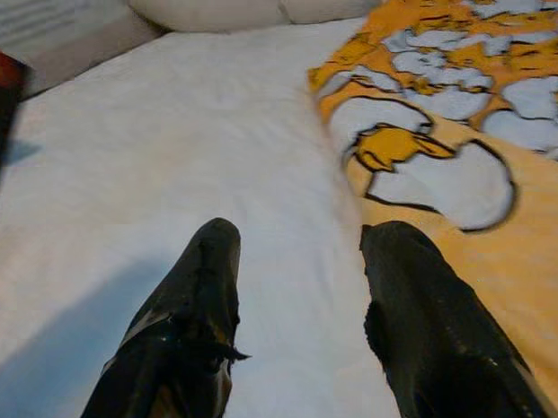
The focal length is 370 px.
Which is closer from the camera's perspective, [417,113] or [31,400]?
[31,400]

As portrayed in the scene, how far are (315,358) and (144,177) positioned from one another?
0.343 meters

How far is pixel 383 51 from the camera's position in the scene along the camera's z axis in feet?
2.290

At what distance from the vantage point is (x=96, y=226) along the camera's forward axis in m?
0.408

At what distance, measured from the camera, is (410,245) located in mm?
83

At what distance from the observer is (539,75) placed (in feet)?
1.703

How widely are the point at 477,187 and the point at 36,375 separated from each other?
387 millimetres

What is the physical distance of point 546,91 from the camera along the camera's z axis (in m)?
0.476

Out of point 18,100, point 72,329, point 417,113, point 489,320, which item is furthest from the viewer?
point 417,113

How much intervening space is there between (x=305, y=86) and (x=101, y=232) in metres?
0.427

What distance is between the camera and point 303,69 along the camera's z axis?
28.14 inches

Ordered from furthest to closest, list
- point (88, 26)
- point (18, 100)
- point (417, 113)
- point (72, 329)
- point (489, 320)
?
point (88, 26) → point (417, 113) → point (72, 329) → point (18, 100) → point (489, 320)

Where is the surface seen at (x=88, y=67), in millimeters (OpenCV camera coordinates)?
(-509, -378, 950)

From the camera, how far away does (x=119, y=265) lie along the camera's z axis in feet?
1.161

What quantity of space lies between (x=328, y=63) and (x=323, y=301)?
54.0 centimetres

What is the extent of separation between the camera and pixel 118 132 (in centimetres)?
61.1

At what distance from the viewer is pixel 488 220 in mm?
276

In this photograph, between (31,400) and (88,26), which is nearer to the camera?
(31,400)

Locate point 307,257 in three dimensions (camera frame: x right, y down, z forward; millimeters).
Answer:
(25, 44, 326)

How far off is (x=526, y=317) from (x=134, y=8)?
1.285m

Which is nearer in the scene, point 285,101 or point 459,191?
point 459,191

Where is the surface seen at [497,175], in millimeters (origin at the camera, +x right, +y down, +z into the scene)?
(189, -29, 314)

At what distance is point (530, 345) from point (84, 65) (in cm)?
109.0
